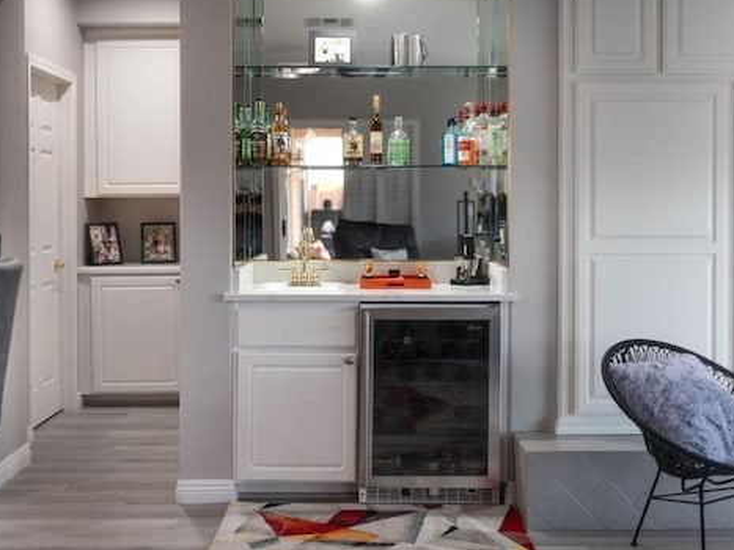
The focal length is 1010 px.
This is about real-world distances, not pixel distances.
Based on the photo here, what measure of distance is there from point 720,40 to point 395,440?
2.09m

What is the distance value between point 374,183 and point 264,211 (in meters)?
0.52

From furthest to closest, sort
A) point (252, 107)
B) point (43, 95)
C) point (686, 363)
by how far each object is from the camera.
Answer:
point (43, 95), point (252, 107), point (686, 363)

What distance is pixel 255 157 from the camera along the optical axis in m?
4.44

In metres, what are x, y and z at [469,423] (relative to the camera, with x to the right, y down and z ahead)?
(0.42, 0.61, 4.13)

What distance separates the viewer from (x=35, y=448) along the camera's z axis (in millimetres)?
5218

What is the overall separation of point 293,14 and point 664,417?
8.12 ft

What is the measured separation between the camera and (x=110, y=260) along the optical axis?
6.38m

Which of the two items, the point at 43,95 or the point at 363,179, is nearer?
the point at 363,179

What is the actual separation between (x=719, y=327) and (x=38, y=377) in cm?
373

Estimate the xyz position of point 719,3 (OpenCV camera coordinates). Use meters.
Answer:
(1.42, -1.10, 4.07)

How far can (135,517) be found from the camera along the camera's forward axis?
4008mm

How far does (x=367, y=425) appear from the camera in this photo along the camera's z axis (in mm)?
4106

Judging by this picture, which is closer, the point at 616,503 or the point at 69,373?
the point at 616,503

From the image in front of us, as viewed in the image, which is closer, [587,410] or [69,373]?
[587,410]

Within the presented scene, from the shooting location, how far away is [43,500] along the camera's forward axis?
167 inches

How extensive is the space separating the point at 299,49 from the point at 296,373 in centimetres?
151

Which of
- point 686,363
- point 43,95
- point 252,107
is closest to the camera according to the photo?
point 686,363

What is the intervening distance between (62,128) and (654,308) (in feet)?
12.3

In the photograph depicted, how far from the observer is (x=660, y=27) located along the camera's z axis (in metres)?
4.07

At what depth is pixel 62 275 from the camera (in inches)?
240

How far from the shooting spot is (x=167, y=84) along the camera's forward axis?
627cm

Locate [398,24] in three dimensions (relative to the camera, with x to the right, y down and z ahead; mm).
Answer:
(145, -1154, 4634)
